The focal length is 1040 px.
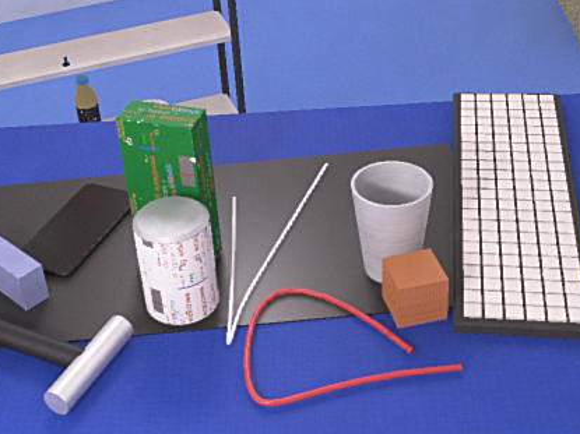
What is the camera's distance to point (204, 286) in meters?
1.011

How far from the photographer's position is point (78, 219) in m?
1.167

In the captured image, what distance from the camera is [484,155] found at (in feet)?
3.985

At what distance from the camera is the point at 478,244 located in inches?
42.67

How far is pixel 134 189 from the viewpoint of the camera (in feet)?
3.472

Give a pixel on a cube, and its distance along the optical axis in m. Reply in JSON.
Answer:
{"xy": [414, 288], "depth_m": 0.986}

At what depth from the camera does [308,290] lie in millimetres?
1053

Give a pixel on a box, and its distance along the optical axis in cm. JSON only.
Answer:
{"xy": [168, 156], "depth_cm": 101.9}

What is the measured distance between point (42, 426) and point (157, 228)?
208mm

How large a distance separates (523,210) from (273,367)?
0.337 meters

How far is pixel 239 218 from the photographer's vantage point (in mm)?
1167

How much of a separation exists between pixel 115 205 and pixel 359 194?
302 mm

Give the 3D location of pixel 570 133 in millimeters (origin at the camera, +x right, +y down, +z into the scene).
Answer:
(336, -101, 1274)

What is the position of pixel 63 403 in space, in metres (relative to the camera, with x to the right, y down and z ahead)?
(-0.203, 0.168, 0.928)

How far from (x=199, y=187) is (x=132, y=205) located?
87 millimetres

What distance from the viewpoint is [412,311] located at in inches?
39.50
